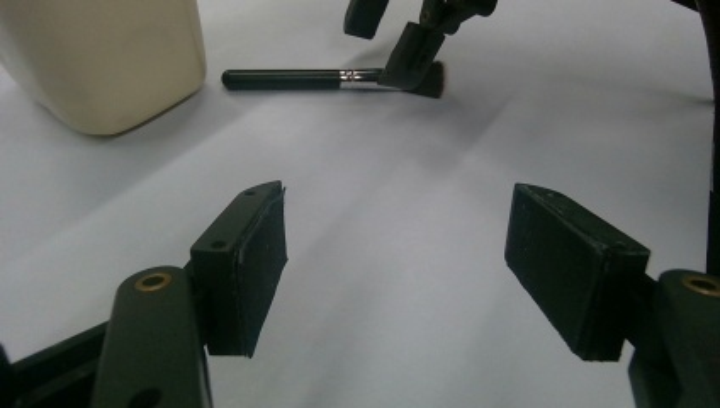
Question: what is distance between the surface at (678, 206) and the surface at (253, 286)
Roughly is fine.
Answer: about 29 cm

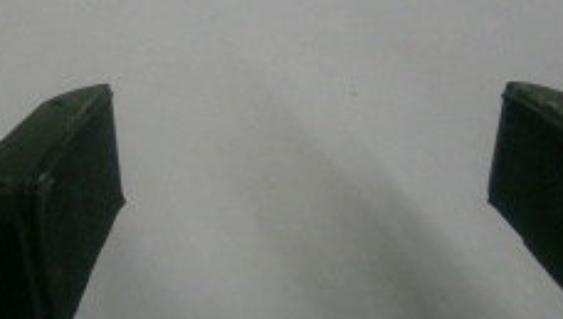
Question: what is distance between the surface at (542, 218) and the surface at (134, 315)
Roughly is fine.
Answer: about 9 cm

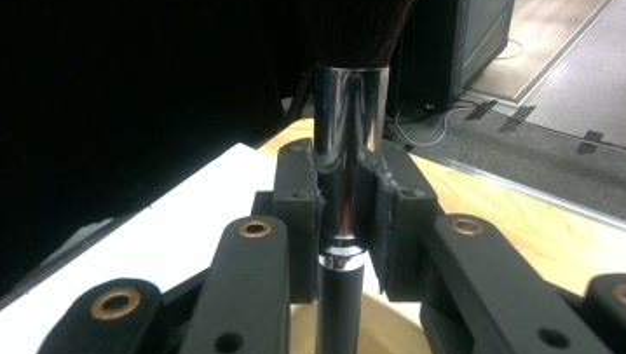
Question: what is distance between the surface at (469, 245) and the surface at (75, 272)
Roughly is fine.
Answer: about 36 cm

